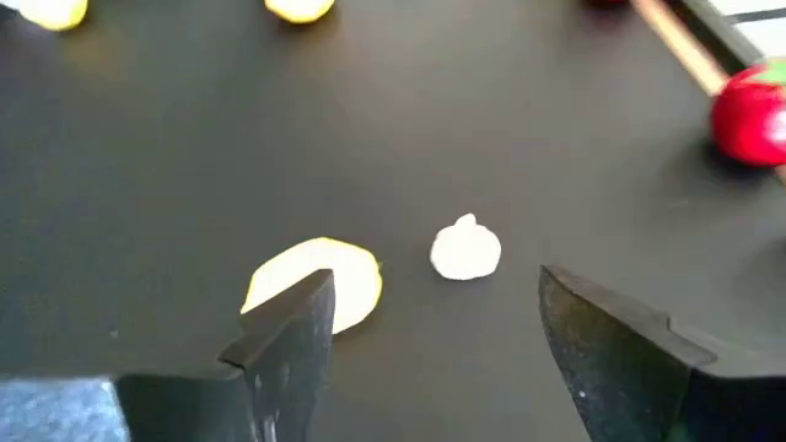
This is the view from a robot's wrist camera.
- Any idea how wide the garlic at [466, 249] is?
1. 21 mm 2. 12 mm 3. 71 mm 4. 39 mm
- 4
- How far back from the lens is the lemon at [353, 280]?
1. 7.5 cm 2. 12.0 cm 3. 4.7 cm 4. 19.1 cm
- 4
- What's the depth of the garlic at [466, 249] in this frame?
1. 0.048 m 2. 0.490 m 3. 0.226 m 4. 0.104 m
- 3
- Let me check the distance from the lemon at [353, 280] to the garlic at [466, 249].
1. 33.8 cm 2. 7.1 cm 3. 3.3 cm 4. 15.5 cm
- 2
